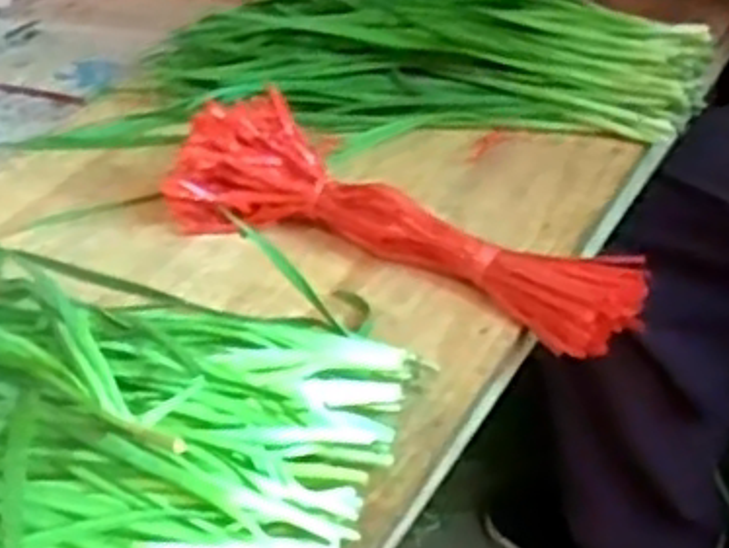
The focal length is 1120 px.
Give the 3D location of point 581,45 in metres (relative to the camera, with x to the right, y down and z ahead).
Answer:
(0.154, -0.162, 0.804)

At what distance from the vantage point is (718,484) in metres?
1.222

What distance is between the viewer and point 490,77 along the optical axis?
823 millimetres

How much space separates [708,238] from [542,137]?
27.6 centimetres

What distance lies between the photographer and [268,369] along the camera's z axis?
1.688ft

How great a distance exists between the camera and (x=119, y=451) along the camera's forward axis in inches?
17.69

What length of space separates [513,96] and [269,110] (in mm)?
186

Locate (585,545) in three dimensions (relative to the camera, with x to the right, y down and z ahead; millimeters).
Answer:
(246, 302, 1241)

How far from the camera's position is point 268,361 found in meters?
0.516

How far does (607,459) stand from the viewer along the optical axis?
1.172 meters

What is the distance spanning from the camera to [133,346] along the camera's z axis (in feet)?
1.649

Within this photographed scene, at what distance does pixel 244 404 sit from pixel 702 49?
45.5 cm

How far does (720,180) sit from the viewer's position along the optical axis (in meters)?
0.964

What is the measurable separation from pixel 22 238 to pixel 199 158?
13.9 centimetres

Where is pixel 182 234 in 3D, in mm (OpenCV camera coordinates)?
(-121, -26, 748)

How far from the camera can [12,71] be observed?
5.821ft
